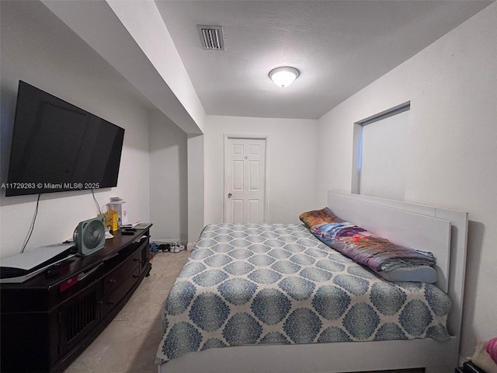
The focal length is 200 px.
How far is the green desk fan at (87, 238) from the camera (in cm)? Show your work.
Edge pixels: (88, 219), (88, 255)
Physical size ≈ 29.8 cm
Apparent size = 255 - 219 = 36 px
Depth = focal length · physical size / apparent size = 200 · 29.8 / 36 = 165.6 cm
